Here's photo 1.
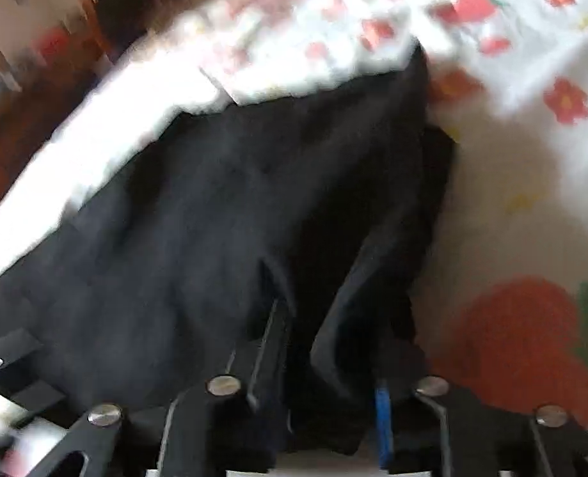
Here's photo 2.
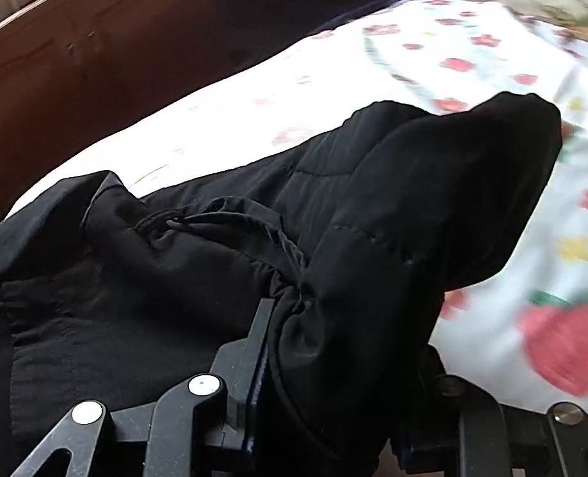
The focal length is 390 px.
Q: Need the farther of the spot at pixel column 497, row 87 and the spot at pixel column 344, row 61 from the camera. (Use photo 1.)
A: The spot at pixel column 344, row 61
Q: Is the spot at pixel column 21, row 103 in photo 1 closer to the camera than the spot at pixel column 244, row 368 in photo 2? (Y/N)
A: N
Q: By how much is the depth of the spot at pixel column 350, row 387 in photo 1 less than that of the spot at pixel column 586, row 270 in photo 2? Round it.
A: 4 in
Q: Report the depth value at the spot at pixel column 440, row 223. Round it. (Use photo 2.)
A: 3 in
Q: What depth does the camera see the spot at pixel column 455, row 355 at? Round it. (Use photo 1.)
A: 6 in
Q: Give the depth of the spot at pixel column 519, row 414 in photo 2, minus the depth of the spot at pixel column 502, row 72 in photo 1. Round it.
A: -7 in
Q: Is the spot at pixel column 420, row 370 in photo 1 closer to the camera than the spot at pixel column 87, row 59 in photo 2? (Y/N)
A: Y
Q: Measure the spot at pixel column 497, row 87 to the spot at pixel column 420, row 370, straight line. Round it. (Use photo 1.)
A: 9 in
